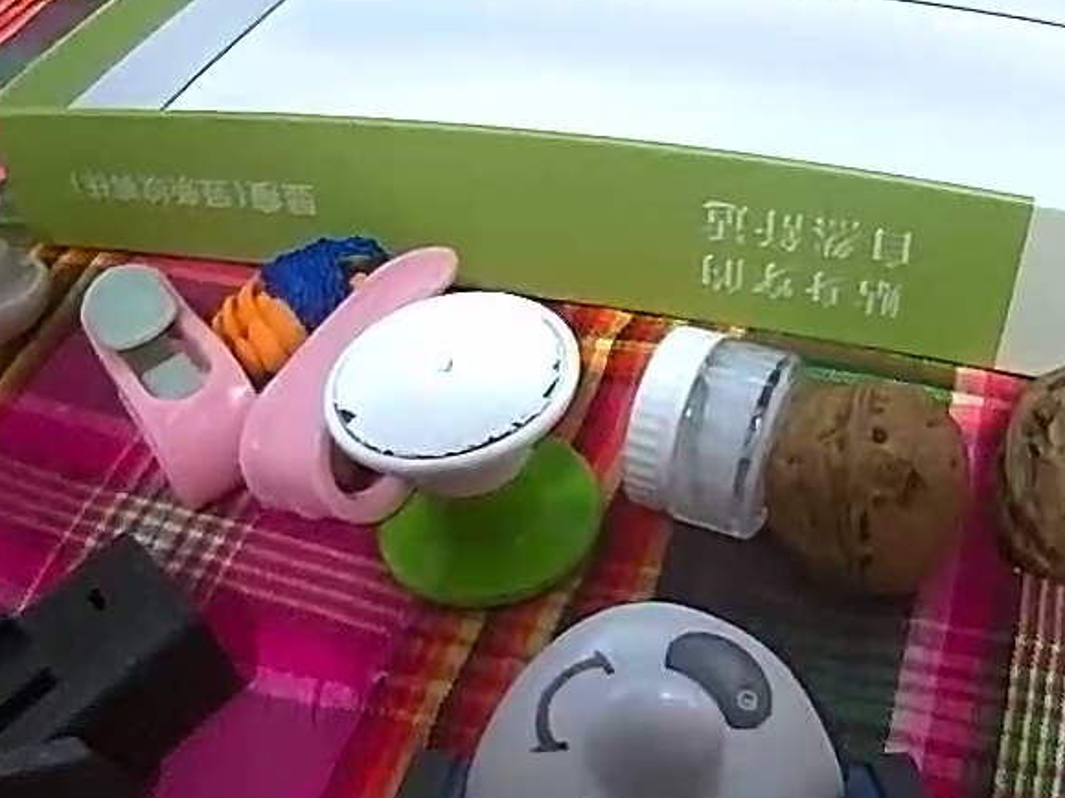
With the pink holder at pixel (295,466) as the reference, is the small jar at pixel (714,399) to its left or right in the image?
(A) left (B) right
=> B
Hey, the place where the green-and-white box at pixel (889,116) is: how would the small jar at pixel (714,399) have to move to get there, in the camera's left/right, up/down and forward/back?
(A) 0.044 m left; 0.071 m down; 0.086 m forward (B) 0.044 m right; 0.071 m up; 0.086 m forward (C) 0.044 m left; 0.071 m up; 0.086 m forward (D) 0.044 m right; 0.071 m down; 0.086 m forward
=> B
Is the green-and-white box at pixel (889,116) positioned nearer to the camera than the pink holder at pixel (295,466), or farther away from it? Pick closer or farther.
(A) farther (B) closer
=> A
To get to the pink holder at pixel (295,466), what vertical direction in the photo does the green-and-white box at pixel (889,116) need to move in?
(A) up (B) down
=> B
Check this for me: is the small jar at pixel (714,399) wider than 0.041 m?
(A) Yes (B) No
=> B
